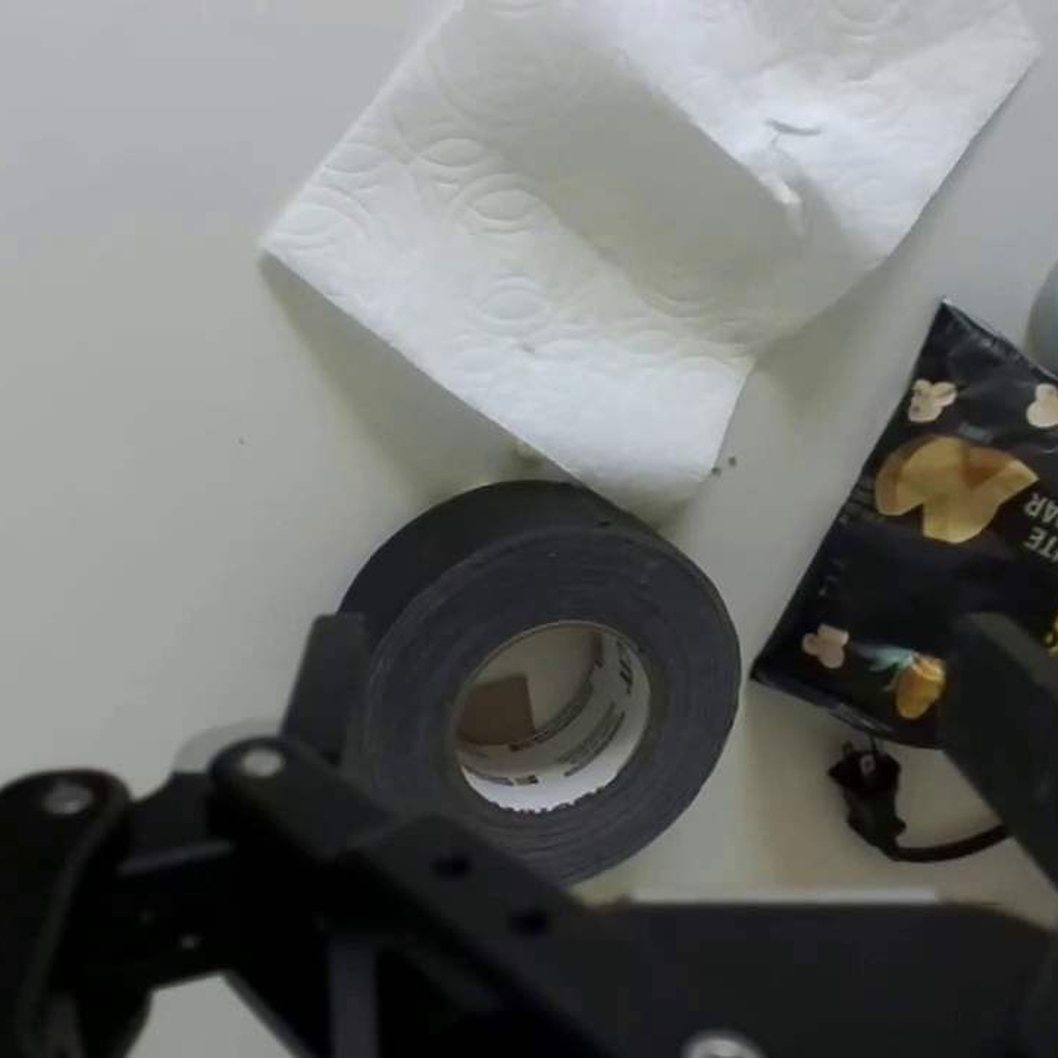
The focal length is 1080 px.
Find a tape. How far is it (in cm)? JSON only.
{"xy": [551, 581], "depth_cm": 37.1}
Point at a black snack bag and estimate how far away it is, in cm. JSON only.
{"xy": [948, 529], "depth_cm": 43.1}
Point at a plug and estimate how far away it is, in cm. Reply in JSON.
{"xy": [872, 786], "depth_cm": 50.3}
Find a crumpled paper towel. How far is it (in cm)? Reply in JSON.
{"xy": [589, 250], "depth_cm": 39.8}
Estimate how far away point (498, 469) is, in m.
0.416
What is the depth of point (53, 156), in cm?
34.7
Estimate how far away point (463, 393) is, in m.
0.394
